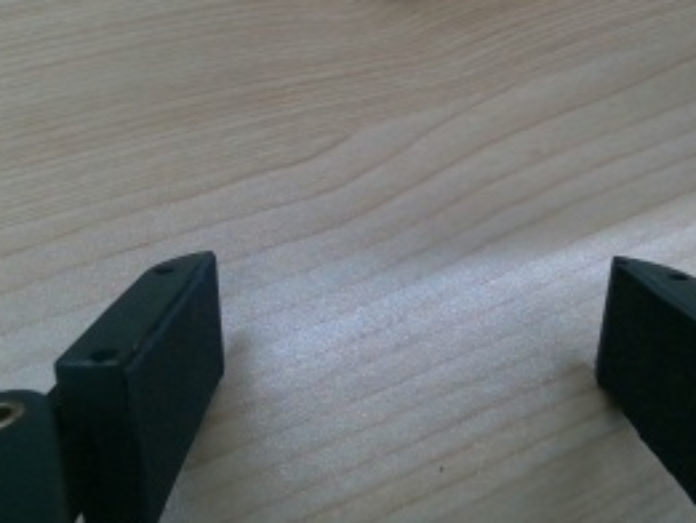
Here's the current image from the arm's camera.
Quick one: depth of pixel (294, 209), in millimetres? 125
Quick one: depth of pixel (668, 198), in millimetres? 127
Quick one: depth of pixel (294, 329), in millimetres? 113
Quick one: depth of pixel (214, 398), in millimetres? 107
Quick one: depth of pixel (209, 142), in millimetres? 133
